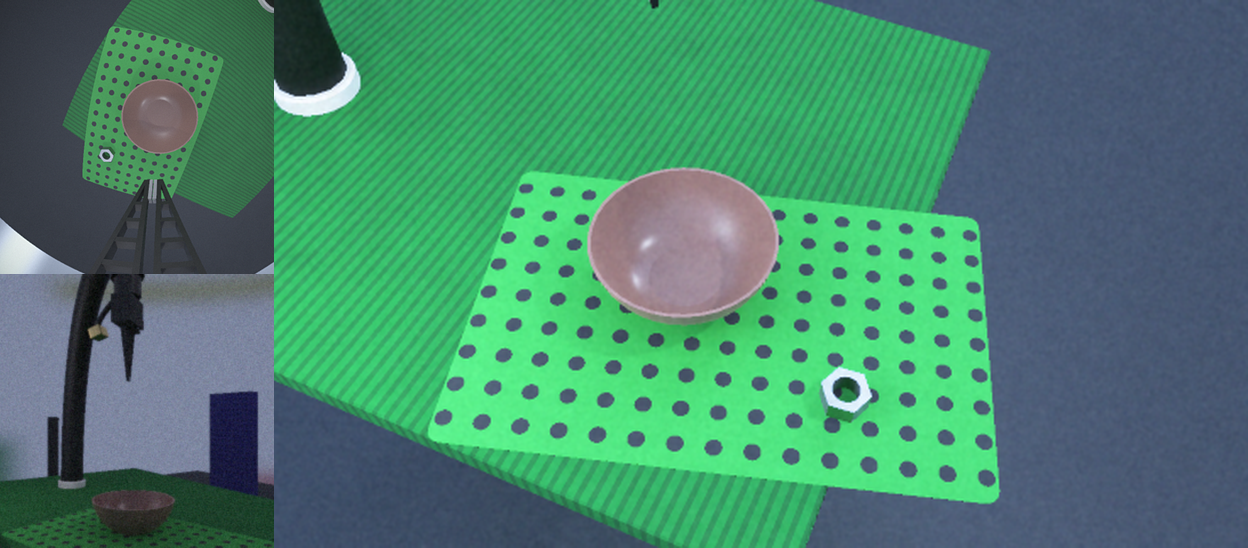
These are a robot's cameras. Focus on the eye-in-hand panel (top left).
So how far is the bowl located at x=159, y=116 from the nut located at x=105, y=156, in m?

0.198 m

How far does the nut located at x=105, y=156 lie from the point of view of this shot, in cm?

46.9 cm

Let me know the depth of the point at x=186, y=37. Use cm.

32.7 cm

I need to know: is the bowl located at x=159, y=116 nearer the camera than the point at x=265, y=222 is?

yes

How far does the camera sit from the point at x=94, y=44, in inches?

45.7 in

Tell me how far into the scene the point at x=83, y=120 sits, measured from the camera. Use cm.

45.0 cm

